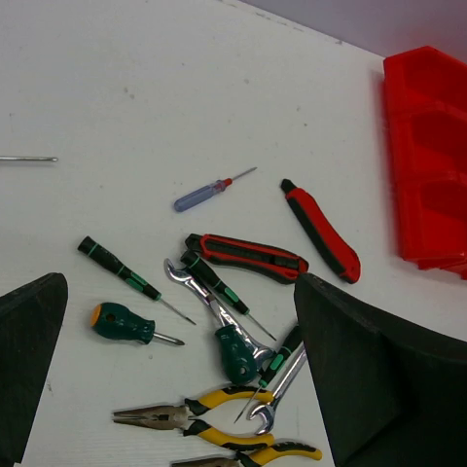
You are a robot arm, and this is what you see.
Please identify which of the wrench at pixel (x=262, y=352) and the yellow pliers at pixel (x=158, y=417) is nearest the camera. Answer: The closer one is the yellow pliers.
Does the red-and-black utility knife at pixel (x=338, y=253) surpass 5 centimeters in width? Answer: no
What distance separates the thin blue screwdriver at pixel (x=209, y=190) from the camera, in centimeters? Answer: Around 45.5 centimeters.
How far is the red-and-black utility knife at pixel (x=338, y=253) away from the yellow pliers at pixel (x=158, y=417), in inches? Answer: Around 11.5 inches, point to point.
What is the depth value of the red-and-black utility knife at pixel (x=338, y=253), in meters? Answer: Looks like 0.483 meters.
